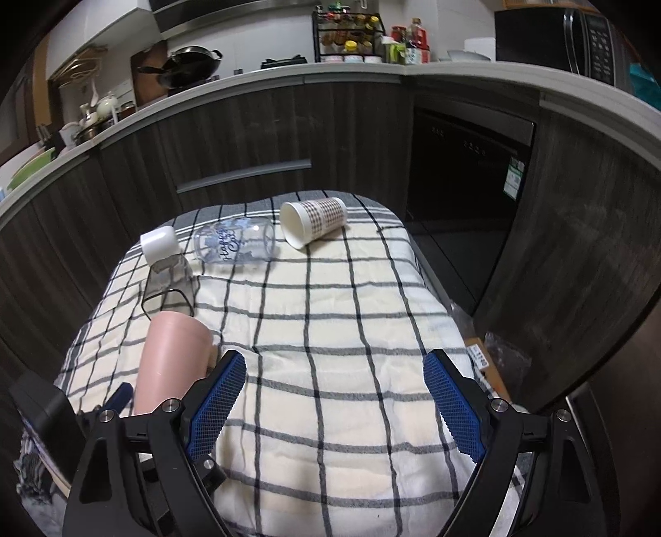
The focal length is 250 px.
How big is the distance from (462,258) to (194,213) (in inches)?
29.57

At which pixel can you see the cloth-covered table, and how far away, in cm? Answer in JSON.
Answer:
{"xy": [331, 314], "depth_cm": 30.0}

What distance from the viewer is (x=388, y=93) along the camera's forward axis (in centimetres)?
74.8

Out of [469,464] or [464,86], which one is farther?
[464,86]

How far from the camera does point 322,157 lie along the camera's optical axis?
3.013ft

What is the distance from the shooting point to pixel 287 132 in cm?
82.9

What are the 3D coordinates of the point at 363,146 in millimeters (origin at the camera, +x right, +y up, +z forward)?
(116, 547, 899)

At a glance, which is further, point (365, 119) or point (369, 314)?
point (365, 119)

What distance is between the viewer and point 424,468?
0.540 ft

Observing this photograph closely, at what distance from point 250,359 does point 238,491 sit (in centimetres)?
14.0

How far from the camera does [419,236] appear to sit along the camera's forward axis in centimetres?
101.2

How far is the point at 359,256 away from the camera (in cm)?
37.7

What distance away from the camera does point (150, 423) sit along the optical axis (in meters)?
0.058

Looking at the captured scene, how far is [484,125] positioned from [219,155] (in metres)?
0.916

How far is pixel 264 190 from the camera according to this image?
3.219 feet

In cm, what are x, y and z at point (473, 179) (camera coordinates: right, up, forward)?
(36.2, 27.2, 55.2)

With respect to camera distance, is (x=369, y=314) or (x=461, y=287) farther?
(x=461, y=287)

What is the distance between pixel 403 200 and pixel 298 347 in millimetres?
995

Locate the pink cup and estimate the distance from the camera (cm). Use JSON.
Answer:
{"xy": [174, 359], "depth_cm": 19.2}
